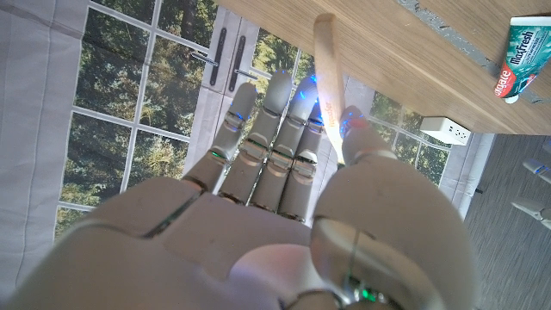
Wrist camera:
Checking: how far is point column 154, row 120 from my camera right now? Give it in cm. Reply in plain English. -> As far as I can tell, point column 154, row 120 is 44.9 cm from the camera.
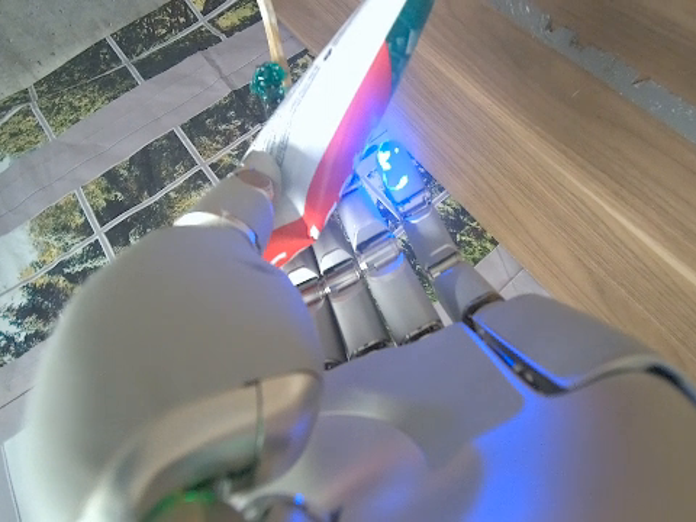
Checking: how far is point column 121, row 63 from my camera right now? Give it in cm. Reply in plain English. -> As far as I can tell, point column 121, row 63 is 75.5 cm from the camera.
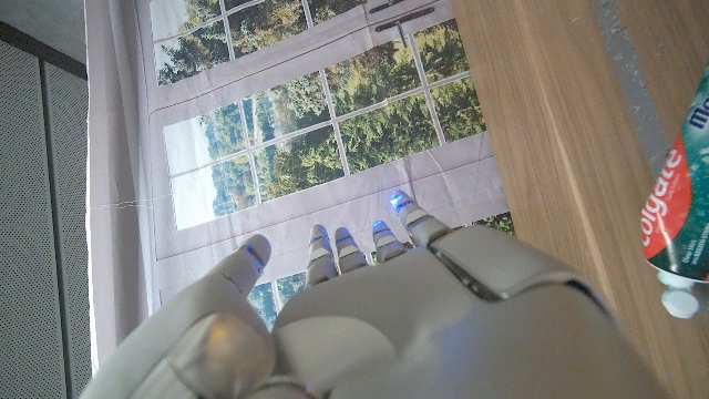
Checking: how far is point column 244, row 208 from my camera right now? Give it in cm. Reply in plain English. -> As far as I can tell, point column 244, row 208 is 53.0 cm from the camera.
